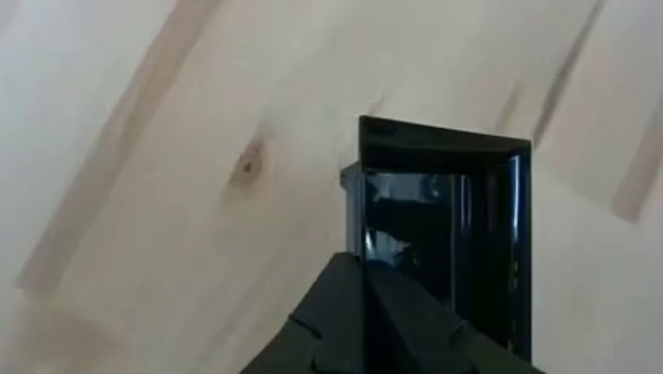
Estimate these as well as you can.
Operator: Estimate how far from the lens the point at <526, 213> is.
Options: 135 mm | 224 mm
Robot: 135 mm
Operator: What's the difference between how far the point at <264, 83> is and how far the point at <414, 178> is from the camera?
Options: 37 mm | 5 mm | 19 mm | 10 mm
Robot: 37 mm
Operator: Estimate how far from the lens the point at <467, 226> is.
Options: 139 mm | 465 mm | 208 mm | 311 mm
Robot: 139 mm
